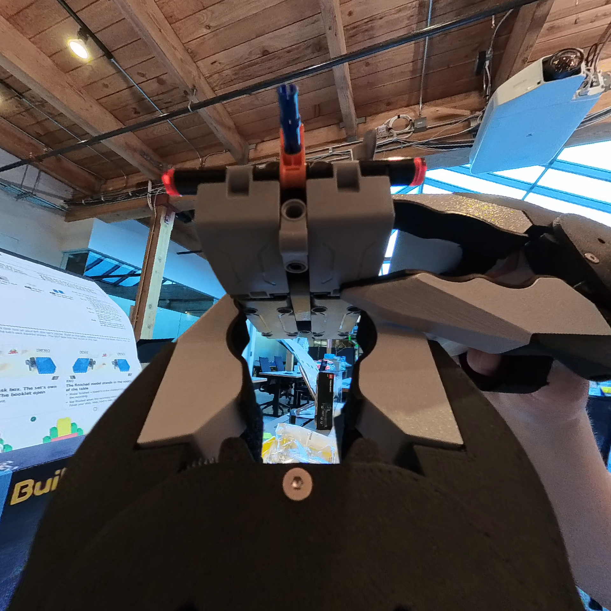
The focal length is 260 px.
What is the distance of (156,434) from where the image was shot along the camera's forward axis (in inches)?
2.47

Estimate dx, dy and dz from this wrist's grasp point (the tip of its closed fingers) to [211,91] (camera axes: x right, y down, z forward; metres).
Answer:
(-0.874, -1.985, 2.239)

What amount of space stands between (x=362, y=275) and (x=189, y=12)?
9.533ft

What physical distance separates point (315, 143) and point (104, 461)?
10.486ft

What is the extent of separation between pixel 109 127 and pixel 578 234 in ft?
12.601

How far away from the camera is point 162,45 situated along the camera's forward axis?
1880 mm

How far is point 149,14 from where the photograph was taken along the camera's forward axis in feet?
5.838

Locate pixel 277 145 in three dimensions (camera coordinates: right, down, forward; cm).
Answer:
(-31.3, -179.2, 287.9)

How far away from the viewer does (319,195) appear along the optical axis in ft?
0.237

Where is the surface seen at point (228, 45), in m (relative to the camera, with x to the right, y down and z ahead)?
(-0.621, -2.084, 2.053)

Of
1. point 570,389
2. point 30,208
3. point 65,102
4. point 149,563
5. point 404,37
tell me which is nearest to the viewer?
point 149,563

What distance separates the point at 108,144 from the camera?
9.064ft

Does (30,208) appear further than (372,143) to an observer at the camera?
Yes

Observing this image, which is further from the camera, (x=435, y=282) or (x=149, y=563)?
(x=435, y=282)

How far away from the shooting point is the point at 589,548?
17.1 centimetres

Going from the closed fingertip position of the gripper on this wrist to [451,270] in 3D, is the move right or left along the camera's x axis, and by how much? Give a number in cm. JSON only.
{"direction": "right", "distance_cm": 8.5}

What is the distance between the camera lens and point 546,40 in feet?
6.301

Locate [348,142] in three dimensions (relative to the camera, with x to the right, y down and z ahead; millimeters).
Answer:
(434, -1631, 2563)

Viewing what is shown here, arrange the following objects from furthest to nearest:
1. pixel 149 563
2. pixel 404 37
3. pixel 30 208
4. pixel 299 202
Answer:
pixel 30 208 > pixel 404 37 > pixel 299 202 > pixel 149 563

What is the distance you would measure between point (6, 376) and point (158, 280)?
3.260 meters

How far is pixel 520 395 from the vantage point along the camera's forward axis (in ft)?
0.483

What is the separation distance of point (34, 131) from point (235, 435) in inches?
188.30

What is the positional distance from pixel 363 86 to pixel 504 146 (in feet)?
4.300

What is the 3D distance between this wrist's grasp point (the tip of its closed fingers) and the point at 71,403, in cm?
47.3

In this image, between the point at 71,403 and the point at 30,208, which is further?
the point at 30,208

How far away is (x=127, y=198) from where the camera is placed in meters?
3.503

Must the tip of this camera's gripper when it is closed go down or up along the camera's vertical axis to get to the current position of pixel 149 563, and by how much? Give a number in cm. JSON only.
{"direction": "down", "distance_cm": 5.6}
